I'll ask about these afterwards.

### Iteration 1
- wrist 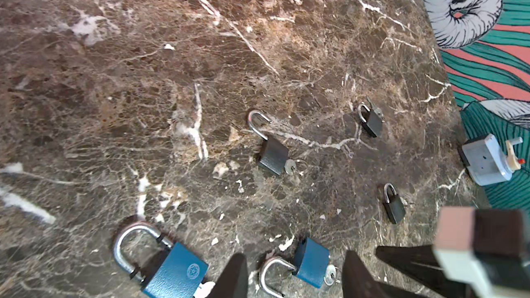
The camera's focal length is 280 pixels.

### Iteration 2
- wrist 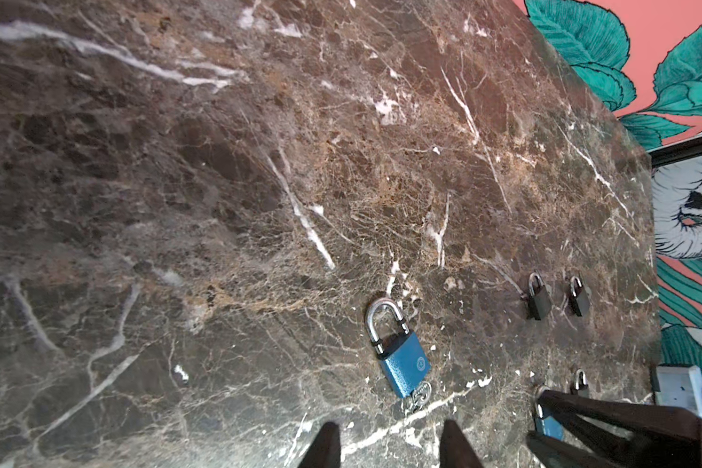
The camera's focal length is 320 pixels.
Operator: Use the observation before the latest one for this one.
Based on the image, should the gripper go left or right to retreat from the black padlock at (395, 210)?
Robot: Left
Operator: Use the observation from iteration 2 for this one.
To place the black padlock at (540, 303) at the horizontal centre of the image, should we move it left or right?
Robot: Left
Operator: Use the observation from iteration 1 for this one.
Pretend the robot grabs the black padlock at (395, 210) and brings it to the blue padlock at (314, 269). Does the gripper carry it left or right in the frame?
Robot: Left
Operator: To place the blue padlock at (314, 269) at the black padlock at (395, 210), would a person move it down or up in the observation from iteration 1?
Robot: Up
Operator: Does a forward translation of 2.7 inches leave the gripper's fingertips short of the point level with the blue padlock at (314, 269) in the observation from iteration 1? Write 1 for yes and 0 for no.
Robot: 1
